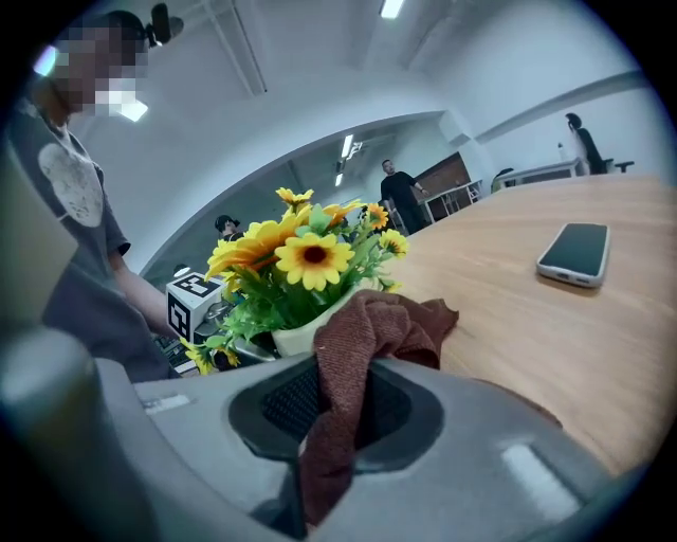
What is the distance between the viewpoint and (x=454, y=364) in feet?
0.330

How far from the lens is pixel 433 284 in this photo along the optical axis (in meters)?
0.224

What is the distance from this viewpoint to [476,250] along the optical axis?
23.8cm

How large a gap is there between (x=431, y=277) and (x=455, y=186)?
390.5cm

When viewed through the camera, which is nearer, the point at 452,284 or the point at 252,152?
the point at 452,284

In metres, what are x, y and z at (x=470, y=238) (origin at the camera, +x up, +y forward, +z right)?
(0.073, 0.294, 0.285)

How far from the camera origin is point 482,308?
0.427 feet

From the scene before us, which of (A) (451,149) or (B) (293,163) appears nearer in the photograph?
(A) (451,149)

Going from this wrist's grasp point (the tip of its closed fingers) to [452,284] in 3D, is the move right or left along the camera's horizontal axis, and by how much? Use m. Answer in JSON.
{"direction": "right", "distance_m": 0.162}

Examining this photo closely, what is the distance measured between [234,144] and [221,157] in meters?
0.243

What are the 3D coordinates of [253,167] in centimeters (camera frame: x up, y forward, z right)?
(132.4, 167.1, -112.0)

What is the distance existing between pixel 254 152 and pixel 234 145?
1.179 feet

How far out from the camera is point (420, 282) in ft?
0.818

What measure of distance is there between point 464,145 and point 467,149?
84mm

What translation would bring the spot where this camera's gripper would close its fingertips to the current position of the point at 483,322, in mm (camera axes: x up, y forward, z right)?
(6, 10, 140)

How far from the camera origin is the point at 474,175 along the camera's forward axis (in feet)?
6.937

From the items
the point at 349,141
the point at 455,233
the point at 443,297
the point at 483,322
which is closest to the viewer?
the point at 483,322

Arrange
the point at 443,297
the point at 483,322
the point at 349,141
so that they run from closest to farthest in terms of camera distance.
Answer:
the point at 483,322 → the point at 443,297 → the point at 349,141

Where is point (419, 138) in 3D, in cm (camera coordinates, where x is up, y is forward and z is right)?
(307.1, 281.5, 179.0)

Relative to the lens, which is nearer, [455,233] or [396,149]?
[455,233]

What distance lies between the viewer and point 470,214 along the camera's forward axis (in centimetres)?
46.2

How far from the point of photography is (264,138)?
1.604 meters

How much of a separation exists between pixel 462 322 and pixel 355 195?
576.0 centimetres

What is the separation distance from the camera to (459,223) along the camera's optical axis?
0.426 metres

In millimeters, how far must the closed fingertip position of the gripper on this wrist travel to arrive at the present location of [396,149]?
5284

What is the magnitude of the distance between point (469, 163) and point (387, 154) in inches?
111.21
